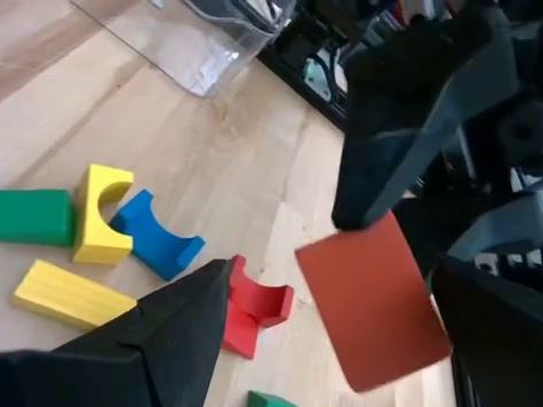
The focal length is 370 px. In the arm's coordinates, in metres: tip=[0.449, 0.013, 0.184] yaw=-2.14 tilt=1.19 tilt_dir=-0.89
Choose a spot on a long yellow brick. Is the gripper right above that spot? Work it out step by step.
Long yellow brick: pixel (54, 292)
Going straight down, the gripper lands at: (333, 270)
Error right in the picture ~ -0.056 m
Error up in the picture ~ 0.044 m (measured parallel to the ground, though from here the point appears below the landing spot)
Picture right, in the arm's axes = (cos(yaw), sin(yaw)) = (cos(-2.14), sin(-2.14)) = (-0.539, -0.842)
Picture up, in the arm's axes = (-sin(yaw), cos(yaw)) = (0.842, -0.539)
Move = error right * picture right + error up * picture up = -0.056 * (-0.539, -0.842) + 0.044 * (0.842, -0.539) = (0.067, 0.023) m
Target = tip + move = (0.449, 0.013) + (0.067, 0.023) = (0.516, 0.036) m
Distance to move = sqrt(0.067**2 + 0.023**2) = 0.071 m
Lined up (within 0.02 m)? 0.071 >= 0.02, so no
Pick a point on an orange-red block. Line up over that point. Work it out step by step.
Orange-red block: pixel (386, 333)
Going straight down, the gripper lands at: (333, 270)
Error right in the picture ~ 0.013 m
Error up in the picture ~ -0.018 m
Picture right, in the arm's axes = (cos(yaw), sin(yaw)) = (cos(-2.14), sin(-2.14)) = (-0.539, -0.842)
Picture up, in the arm's axes = (-sin(yaw), cos(yaw)) = (0.842, -0.539)
Move = error right * picture right + error up * picture up = 0.013 * (-0.539, -0.842) + (-0.018) * (0.842, -0.539) = (-0.022, -0.001) m
Target = tip + move = (0.449, 0.013) + (-0.022, -0.001) = (0.427, 0.012) m
Distance to move = sqrt((-0.022)**2 + (-0.001)**2) = 0.022 m
Lined up before the move (within 0.02 m)? 0.022 >= 0.02, so no
